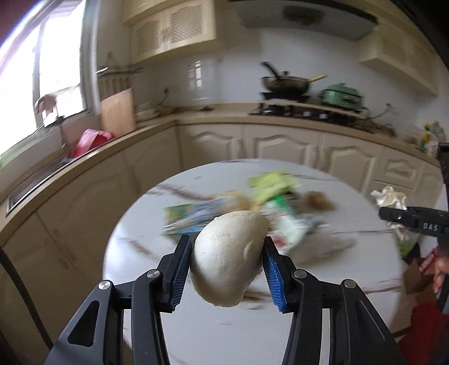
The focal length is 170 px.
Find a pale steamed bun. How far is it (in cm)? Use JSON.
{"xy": [229, 257], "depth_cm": 9.3}
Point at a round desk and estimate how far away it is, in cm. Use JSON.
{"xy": [196, 331], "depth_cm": 13.6}
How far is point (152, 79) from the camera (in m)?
1.216
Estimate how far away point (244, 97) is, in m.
1.163
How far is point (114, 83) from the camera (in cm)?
91.2
